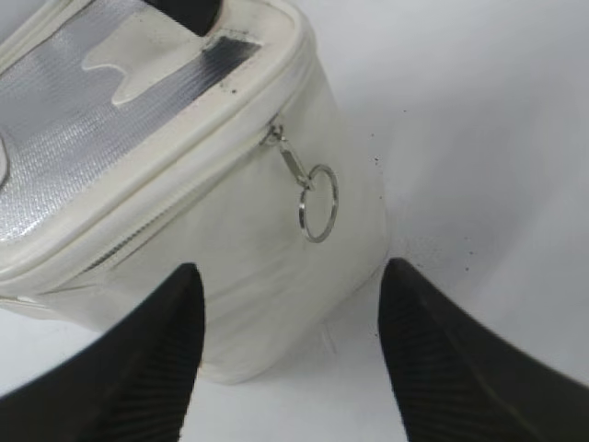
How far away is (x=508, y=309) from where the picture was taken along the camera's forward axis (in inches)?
8.17

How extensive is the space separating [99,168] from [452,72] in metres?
0.218

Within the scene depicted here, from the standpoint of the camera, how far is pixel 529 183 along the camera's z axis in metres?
0.229

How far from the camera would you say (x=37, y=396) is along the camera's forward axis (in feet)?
0.214

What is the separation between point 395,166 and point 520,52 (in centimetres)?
9.7

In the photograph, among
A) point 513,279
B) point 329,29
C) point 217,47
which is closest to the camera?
point 217,47

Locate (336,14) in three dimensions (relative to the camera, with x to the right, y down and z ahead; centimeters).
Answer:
(3.0, -14.4, 34.5)

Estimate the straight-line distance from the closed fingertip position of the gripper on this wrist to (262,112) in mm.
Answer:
55

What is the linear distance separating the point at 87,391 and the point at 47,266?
3.14 inches

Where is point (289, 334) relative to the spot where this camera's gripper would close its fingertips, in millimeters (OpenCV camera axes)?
(-2, 42, 112)

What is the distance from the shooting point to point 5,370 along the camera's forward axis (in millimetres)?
341

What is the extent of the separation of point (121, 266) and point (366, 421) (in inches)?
5.41

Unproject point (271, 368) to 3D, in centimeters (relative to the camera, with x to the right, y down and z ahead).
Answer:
(-1.4, 8.9, 24.5)

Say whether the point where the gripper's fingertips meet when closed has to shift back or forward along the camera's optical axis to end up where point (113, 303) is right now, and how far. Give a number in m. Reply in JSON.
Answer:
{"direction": "forward", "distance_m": 0.033}

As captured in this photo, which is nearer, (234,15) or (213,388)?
(234,15)

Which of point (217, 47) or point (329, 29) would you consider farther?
point (329, 29)

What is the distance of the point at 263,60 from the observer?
0.448ft

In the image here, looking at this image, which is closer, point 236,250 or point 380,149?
point 236,250

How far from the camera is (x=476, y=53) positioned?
10.87 inches

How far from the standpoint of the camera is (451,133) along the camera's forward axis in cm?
26.0

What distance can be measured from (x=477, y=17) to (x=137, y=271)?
25.7cm

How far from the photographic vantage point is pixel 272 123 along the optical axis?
13.9cm

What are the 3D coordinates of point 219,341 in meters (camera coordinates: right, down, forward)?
(-0.034, 0.061, 0.201)

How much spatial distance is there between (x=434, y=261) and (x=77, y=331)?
0.251 meters

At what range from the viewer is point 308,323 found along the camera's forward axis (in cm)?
23.7

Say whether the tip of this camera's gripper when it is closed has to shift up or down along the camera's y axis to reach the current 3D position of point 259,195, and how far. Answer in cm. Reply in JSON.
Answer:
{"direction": "up", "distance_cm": 2.8}

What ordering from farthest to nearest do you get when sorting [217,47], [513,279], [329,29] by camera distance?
[329,29]
[513,279]
[217,47]
